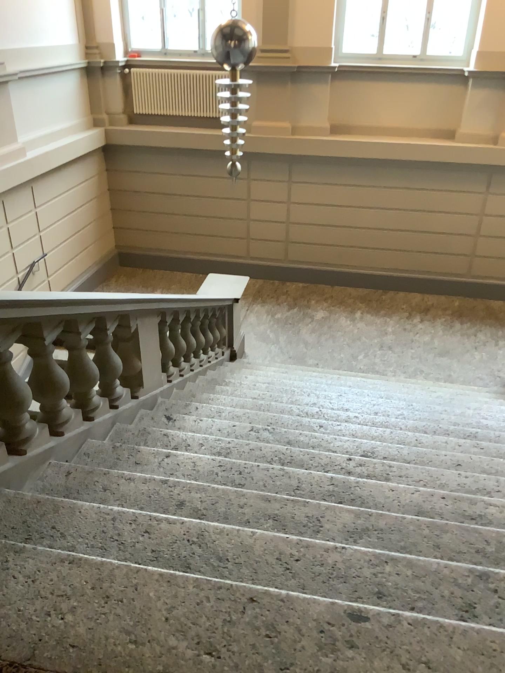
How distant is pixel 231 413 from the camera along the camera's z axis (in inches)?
151

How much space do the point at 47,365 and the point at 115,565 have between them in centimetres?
105

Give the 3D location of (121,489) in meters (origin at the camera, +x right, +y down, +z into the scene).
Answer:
(-0.54, 0.67, 2.33)

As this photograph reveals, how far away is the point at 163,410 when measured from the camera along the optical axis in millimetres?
3666

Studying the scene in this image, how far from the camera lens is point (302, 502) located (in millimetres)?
2387

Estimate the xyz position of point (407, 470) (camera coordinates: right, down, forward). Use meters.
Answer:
(0.82, 0.75, 2.94)

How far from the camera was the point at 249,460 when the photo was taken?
9.41 ft

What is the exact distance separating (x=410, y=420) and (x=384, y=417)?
0.60 feet

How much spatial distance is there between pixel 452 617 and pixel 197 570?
0.78 meters

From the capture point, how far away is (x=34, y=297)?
220 centimetres

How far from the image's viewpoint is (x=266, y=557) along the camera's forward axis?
1.90 meters

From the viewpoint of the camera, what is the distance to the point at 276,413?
396 centimetres

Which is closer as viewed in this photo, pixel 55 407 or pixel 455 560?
pixel 455 560

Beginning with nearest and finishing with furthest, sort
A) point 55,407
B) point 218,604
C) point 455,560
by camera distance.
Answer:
point 218,604
point 455,560
point 55,407

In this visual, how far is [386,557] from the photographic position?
6.33ft

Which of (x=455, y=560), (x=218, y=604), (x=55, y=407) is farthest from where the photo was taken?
(x=55, y=407)

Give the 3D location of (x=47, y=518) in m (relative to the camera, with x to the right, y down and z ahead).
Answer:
(-0.74, 0.68, 2.01)

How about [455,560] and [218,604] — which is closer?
[218,604]

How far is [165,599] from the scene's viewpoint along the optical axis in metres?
1.57

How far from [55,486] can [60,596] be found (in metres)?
0.77

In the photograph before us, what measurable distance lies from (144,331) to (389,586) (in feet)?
7.55

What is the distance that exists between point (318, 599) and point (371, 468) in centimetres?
145
